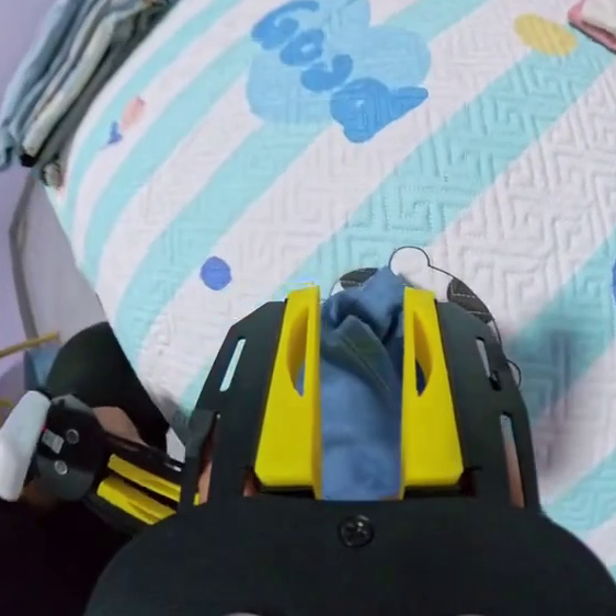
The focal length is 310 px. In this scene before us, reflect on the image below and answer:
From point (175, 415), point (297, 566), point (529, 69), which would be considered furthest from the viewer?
point (175, 415)

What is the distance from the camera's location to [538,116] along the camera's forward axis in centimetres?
14.3

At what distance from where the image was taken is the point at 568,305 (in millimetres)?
143

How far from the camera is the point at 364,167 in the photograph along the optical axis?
19.4cm

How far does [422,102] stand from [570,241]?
13.6cm

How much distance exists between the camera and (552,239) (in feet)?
0.479

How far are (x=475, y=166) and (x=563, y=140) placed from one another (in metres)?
0.067

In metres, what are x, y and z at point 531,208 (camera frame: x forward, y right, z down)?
(0.151, 0.134, -0.061)

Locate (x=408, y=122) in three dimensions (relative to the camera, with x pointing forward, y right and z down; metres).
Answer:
(0.180, 0.065, -0.126)

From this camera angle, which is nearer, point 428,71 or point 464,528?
point 464,528

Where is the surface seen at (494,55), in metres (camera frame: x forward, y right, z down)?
(0.151, 0.127, -0.184)

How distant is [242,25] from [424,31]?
18.9 cm

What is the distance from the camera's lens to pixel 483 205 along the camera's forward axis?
163 mm

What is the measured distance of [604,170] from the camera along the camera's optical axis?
0.417 feet

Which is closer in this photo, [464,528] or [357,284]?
[464,528]

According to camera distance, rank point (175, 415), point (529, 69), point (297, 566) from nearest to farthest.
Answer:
point (297, 566), point (529, 69), point (175, 415)

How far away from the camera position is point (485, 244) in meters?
0.164

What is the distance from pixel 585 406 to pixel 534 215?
0.413ft

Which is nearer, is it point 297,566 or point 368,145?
point 297,566

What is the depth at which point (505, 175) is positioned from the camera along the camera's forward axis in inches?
6.16

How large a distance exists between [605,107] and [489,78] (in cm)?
9.0

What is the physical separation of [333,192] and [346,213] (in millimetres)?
18

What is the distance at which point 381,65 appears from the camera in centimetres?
18.5
